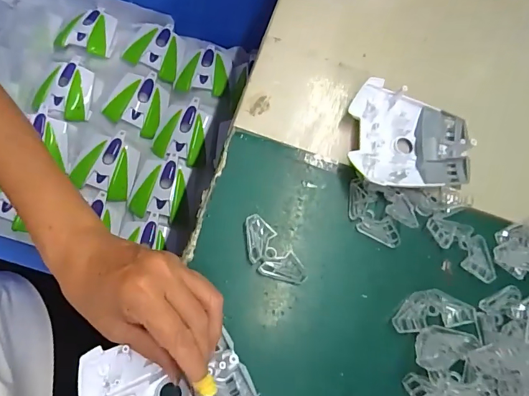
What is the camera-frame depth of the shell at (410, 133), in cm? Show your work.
Edge pixels: (347, 154), (468, 154)
Physical size across the view ≈ 10.9 cm
Size in the image = 468 - 347 = 121 px
Focal length ≈ 410 px
Distance from the camera = focal length × physical size / size in the image = 410 × 10.9 / 121 = 36.9 cm
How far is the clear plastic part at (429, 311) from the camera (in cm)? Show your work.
Edge pixels: (391, 321), (476, 310)
Physical size across the view ≈ 7.0 cm
Size in the image = √((476 - 391)² + (321 - 310)²) = 86 px
Distance from the camera = focal length × physical size / size in the image = 410 × 7.0 / 86 = 33.4 cm
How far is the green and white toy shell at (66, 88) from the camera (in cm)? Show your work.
Edge pixels: (72, 61), (56, 117)
Physical size across the view ≈ 9.4 cm
Size in the image = √((72 - 56)² + (117 - 61)²) = 58 px
Distance from the camera = focal length × physical size / size in the image = 410 × 9.4 / 58 = 66.4 cm
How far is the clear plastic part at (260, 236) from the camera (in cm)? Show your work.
Edge pixels: (251, 214), (257, 266)
Physical size across the view ≈ 4.3 cm
Size in the image = √((257 - 251)² + (266 - 214)²) = 52 px
Distance from the camera = focal length × physical size / size in the image = 410 × 4.3 / 52 = 33.9 cm
